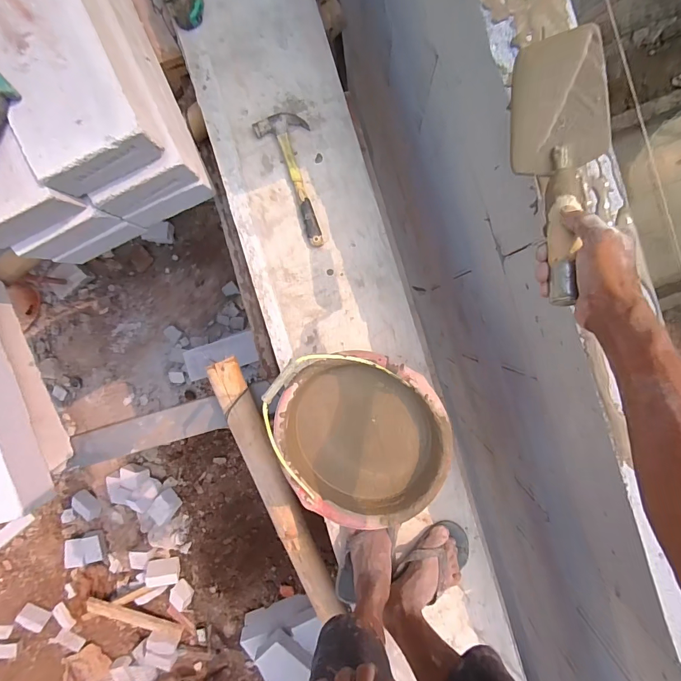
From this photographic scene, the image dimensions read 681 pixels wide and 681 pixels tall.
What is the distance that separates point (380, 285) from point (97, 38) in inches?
24.29

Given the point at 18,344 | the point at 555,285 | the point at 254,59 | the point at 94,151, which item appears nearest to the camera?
the point at 555,285

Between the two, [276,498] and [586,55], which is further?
[276,498]

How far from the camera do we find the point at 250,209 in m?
0.811

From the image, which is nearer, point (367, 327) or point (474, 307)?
point (367, 327)

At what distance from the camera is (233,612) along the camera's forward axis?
89.25 inches

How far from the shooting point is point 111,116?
613 millimetres

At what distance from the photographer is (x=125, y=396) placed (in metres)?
2.449

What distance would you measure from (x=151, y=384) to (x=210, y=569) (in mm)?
1173

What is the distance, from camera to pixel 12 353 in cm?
88.0

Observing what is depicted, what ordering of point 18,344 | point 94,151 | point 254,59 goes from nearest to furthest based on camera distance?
point 94,151
point 254,59
point 18,344

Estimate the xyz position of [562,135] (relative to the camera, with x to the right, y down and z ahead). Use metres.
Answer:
(0.239, -0.221, 0.425)

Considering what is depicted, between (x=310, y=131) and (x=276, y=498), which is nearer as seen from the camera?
(x=310, y=131)

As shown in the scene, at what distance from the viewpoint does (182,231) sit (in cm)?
242.8

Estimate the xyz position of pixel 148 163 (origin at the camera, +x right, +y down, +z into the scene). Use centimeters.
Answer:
(-34.8, -32.0, 69.4)

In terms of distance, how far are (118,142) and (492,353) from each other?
86.4 centimetres

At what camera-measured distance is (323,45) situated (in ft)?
2.545

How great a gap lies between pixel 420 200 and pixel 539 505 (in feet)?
3.035

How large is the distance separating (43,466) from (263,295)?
64.8 cm

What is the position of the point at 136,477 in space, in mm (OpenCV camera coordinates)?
(-1256, 845, 2338)

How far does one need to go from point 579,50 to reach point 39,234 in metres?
0.897

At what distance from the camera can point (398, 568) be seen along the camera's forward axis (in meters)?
0.765

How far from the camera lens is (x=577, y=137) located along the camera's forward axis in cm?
41.9
